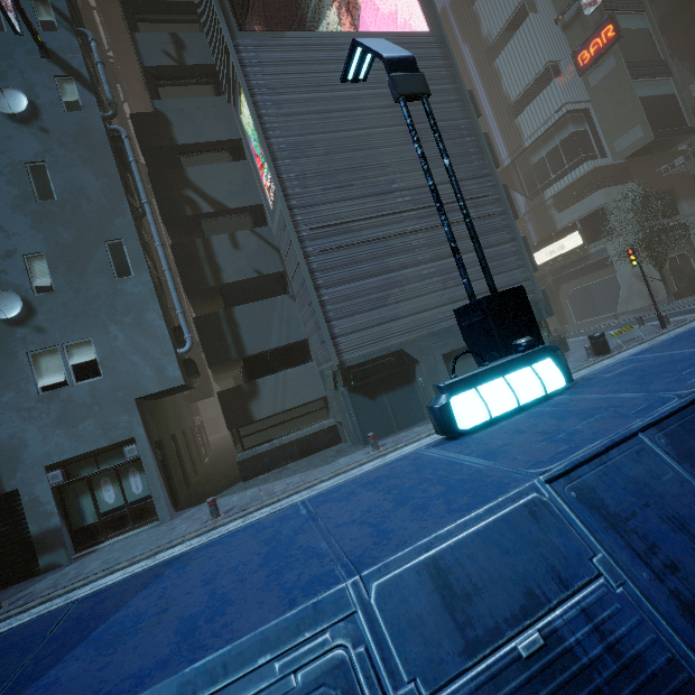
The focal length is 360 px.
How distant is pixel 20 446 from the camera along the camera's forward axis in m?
10.4

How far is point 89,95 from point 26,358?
9165 millimetres

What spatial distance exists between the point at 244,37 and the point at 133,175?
20.6 feet

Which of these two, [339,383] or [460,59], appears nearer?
[339,383]

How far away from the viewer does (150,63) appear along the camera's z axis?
48.5 feet

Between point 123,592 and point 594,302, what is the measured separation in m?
38.8

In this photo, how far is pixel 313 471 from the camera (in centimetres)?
1144

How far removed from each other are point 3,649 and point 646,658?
276 centimetres

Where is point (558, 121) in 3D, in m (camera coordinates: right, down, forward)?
(18.26, -19.53, 31.18)

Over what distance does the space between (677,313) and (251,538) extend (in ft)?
84.0

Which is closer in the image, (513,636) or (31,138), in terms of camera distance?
(513,636)

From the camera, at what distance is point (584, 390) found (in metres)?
2.85

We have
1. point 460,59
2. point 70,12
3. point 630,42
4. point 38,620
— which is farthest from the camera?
point 460,59

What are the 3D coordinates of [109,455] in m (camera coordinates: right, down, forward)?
(-7.46, 3.39, 11.21)

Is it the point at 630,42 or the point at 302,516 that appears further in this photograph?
the point at 630,42

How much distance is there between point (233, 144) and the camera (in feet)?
51.1

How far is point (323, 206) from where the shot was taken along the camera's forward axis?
12661mm

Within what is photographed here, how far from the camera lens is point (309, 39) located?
13.6 metres

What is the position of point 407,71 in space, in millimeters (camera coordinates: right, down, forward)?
(718, -3317, 4339)

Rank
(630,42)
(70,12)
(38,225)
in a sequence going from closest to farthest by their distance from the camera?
(38,225) < (70,12) < (630,42)

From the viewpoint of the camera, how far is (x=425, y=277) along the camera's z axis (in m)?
13.4

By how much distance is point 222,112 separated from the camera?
15.3m

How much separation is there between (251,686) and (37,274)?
46.6 feet
